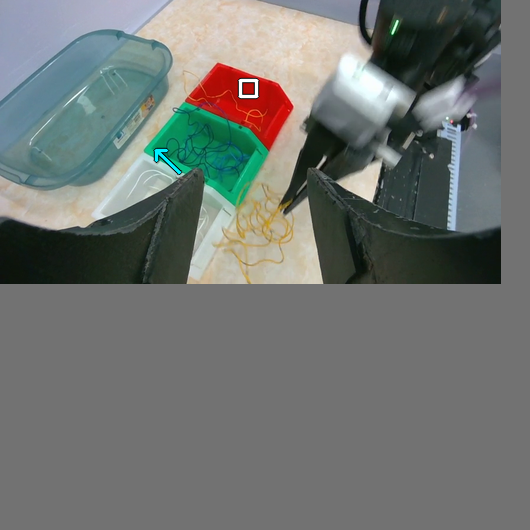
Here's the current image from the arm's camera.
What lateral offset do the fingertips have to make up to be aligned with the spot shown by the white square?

left 0.5 inches

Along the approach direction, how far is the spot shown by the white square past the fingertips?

13.8 inches

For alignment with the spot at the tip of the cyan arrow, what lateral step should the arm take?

left 6.6 inches

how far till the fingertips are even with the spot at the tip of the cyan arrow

7.3 inches

